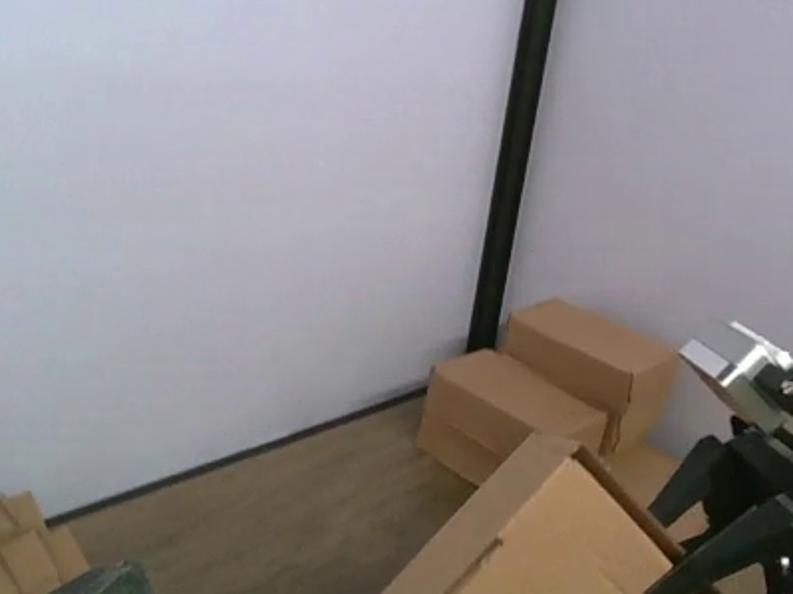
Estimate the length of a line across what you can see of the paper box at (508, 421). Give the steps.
True span ≈ 13.8 cm
Edge pixels: (473, 481), (536, 375)
Span in the image = √((536 − 473)² + (481 − 375)²) = 123 px
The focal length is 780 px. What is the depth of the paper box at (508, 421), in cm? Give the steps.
Depth = focal length × true span / span in the image = 780 × 13.8 / 123 = 87.5 cm
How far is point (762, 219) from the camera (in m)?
0.827
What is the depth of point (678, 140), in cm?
87.5
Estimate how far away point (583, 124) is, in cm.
95.8
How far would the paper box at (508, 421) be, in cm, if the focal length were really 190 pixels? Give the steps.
Depth = focal length × true span / span in the image = 190 × 13.8 / 123 = 21.3 cm
